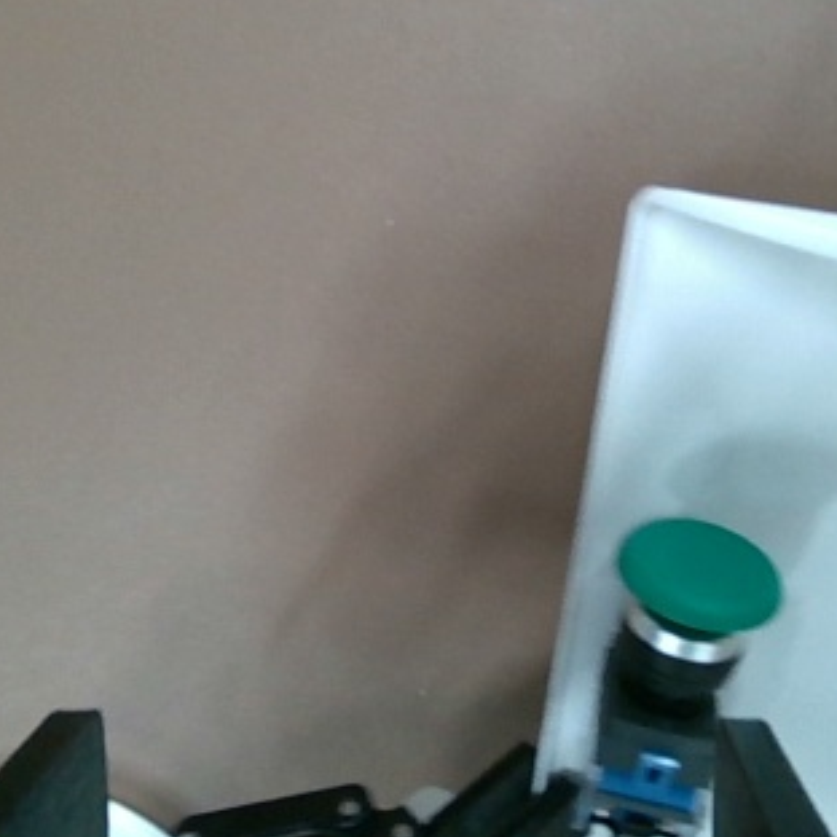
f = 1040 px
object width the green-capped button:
4 centimeters.
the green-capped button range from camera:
22 centimeters.
